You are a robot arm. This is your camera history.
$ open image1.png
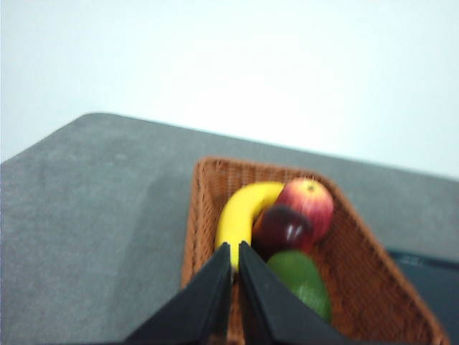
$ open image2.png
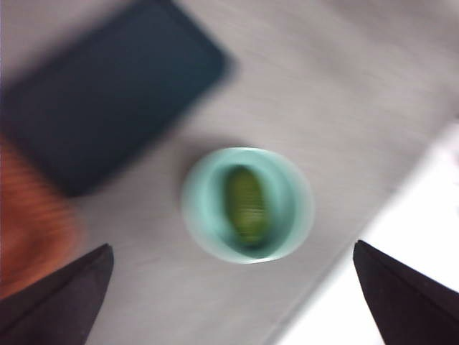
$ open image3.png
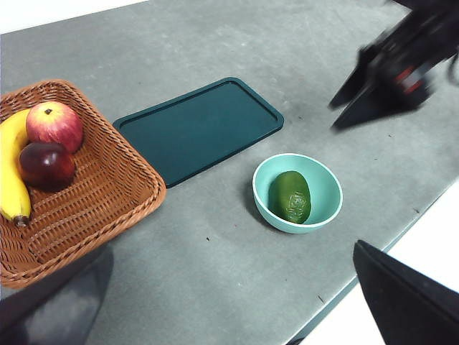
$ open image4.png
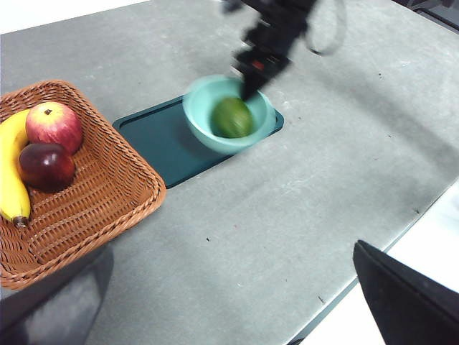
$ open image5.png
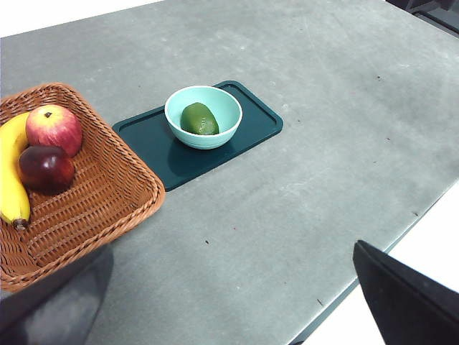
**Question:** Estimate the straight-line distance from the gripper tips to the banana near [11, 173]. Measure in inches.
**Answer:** Roughly 15.9 inches.

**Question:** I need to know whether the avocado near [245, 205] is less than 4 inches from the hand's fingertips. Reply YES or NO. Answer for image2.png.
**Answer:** NO.

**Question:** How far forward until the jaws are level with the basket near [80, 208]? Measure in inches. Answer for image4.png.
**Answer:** Roughly 11.0 inches.

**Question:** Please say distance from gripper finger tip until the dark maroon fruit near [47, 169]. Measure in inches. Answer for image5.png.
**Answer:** Roughly 14.4 inches.

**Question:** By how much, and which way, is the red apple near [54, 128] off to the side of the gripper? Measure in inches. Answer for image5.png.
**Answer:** 9.4 inches left.

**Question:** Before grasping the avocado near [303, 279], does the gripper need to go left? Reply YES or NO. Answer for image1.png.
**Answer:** NO.

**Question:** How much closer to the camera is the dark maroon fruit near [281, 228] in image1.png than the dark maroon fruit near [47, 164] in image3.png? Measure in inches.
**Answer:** 3.2 inches.

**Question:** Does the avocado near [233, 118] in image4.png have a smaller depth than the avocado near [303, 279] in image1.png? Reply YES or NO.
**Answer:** NO.

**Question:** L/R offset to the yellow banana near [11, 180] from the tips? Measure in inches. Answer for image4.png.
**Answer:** 10.8 inches left.

